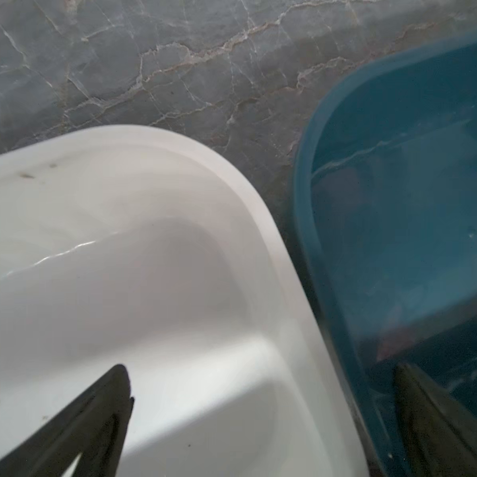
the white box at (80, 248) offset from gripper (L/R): Left: 4 in.
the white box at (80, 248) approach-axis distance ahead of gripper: 2 in.
